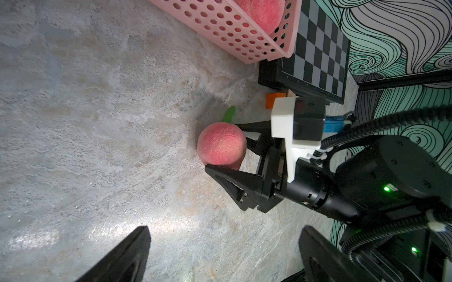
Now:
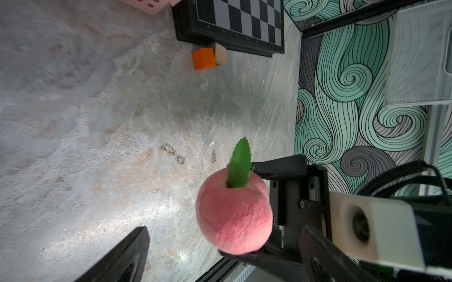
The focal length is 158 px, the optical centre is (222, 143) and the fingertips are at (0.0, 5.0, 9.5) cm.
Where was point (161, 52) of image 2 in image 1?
[245, 92]
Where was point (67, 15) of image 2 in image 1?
[197, 61]
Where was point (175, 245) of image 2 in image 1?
[217, 266]
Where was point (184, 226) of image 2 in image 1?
[228, 250]
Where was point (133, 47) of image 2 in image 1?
[229, 86]
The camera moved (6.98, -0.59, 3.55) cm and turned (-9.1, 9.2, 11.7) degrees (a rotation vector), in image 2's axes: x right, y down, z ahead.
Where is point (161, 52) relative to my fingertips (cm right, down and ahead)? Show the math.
In image 1: (245, 92)
Lens distortion: small
Without the rotation = (245, 92) rotated by (9.1, -9.2, -11.7) degrees = (206, 62)
Parallax in x = 206 - 161 = 45 px
Pixels from centre = 206 - 222 = -16 px
Depth = (focal length · move right - pixels from centre · move ahead) / parallax = (158 · 6.98 - (-16) · 3.55) / 45 = (1102.84 - (-56.8)) / 45 = 1159.64 / 45 = 25.8 cm
Right of the camera ≈ -10.0 cm
Down from the camera ≈ -13.9 cm
From the fingertips = (right, down, depth) - fingertips = (-10.0, -13.9, 25.8) - (0.0, 5.0, 9.5) = (-10.0, -18.9, 16.3) cm
If I closed now, would that point be between the fingertips? no
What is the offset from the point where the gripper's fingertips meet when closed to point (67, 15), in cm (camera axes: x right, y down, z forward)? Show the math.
In image 1: (197, 61)
Lens distortion: small
Without the rotation = (197, 61) rotated by (9.1, -9.2, -11.7) degrees = (144, 32)
Parallax in x = 144 - 67 = 77 px
Pixels from centre = 144 - 222 = -78 px
Depth = (focal length · move right - pixels from centre · move ahead) / parallax = (158 · 6.98 - (-78) · 3.55) / 77 = (1102.84 - (-276.9)) / 77 = 1379.74 / 77 = 17.9 cm
Right of the camera ≈ -17.6 cm
Down from the camera ≈ -13.7 cm
From the fingertips = (right, down, depth) - fingertips = (-17.6, -13.7, 17.9) - (0.0, 5.0, 9.5) = (-17.6, -18.7, 8.4) cm
If I closed now, would that point be between the fingertips? no
